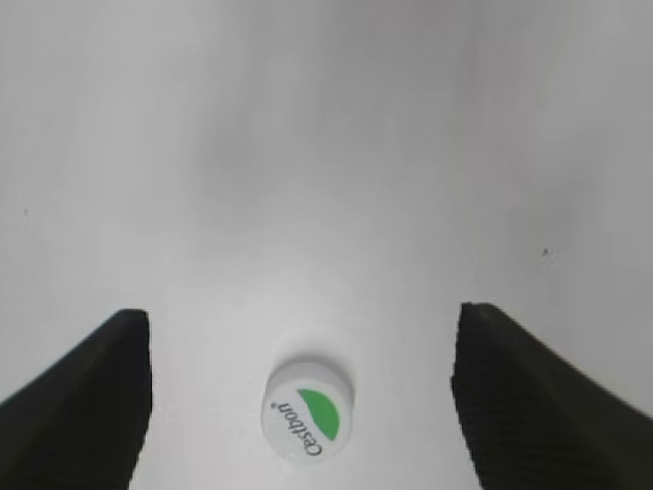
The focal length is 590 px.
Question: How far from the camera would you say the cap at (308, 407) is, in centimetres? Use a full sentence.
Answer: From where the picture was taken, the cap at (308, 407) is about 19.9 cm away.

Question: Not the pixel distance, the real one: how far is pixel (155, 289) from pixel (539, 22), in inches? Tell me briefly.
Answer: Straight-line distance, pixel (155, 289) to pixel (539, 22): 5.9 in.

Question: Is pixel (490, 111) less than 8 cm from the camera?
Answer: No.

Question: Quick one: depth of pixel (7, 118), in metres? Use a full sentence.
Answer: The camera sees pixel (7, 118) at a depth of 0.189 m.

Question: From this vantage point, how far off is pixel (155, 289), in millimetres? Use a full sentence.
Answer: From where the picture was taken, pixel (155, 289) is about 202 mm away.

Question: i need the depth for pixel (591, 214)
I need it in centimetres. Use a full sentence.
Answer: Relative to the camera, pixel (591, 214) sits at a depth of 19.4 cm.

